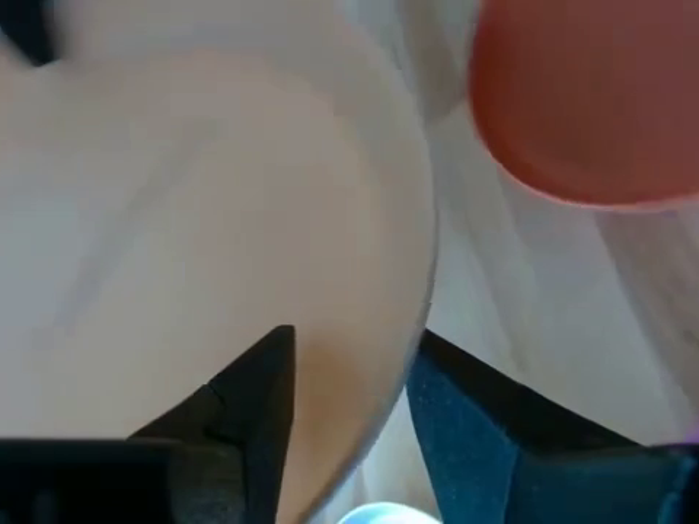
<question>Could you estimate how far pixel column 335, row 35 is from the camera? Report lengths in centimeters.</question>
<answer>11.8 cm</answer>
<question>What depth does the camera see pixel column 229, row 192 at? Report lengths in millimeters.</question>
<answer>134 mm</answer>
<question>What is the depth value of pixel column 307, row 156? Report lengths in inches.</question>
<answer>4.9 in</answer>
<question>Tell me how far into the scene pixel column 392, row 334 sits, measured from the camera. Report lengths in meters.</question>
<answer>0.095 m</answer>
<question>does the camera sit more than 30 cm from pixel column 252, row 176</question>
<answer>Nope</answer>
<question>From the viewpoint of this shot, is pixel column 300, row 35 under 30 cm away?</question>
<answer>Yep</answer>
